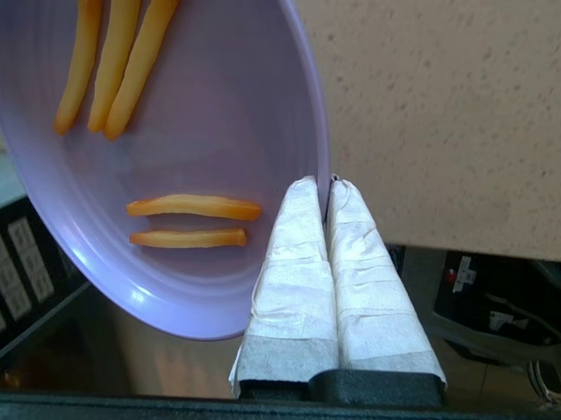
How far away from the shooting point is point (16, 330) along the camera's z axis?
0.892ft

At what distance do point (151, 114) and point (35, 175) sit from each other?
82 mm

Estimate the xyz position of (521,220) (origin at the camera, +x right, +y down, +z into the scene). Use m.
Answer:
(0.158, 0.007, 0.242)

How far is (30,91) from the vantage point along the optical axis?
0.201 m

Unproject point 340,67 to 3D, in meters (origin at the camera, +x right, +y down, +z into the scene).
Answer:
(0.039, -0.092, 0.240)

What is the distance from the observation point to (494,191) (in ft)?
0.789

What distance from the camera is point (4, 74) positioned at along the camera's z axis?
195 millimetres

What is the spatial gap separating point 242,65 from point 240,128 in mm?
26

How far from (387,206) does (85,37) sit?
0.686ft

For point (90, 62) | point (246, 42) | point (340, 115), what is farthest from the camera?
point (340, 115)

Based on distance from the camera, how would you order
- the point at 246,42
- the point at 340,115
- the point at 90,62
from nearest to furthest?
the point at 246,42 < the point at 90,62 < the point at 340,115

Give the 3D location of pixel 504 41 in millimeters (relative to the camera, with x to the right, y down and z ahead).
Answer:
(125, -94, 205)

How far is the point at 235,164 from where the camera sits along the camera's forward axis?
0.175 m

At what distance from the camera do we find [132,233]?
0.213 m

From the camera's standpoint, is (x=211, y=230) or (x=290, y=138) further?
(x=211, y=230)

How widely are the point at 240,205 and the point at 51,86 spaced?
12.5 cm

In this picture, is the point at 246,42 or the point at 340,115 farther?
the point at 340,115

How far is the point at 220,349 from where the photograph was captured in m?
0.398

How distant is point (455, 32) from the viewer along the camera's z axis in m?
0.211

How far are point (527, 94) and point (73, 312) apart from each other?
1.220 feet

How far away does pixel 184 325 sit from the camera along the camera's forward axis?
18.8cm

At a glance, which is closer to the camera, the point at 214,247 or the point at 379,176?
the point at 214,247

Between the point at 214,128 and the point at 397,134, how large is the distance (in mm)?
130
